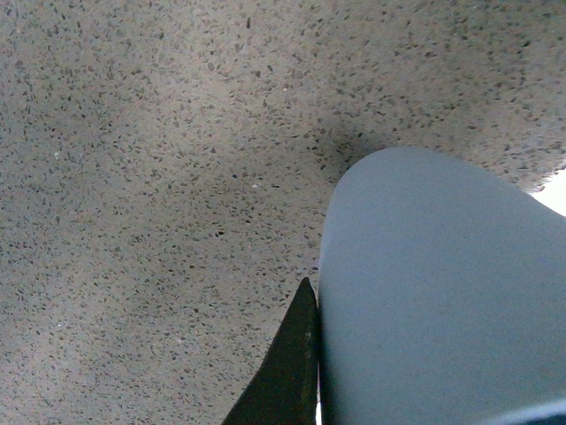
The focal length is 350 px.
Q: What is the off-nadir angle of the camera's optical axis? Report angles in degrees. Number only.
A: 17
